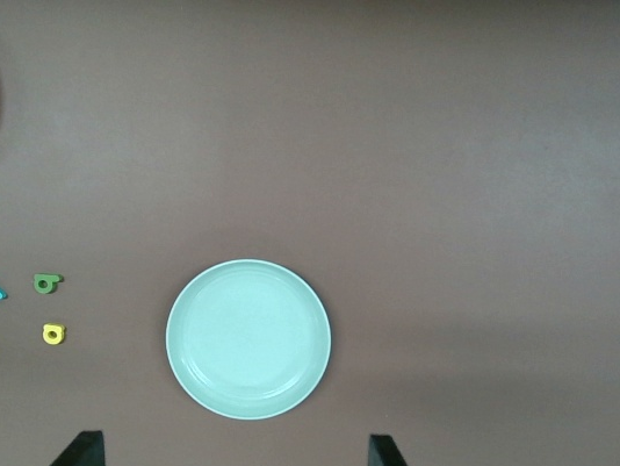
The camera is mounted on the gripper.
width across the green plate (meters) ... 0.200
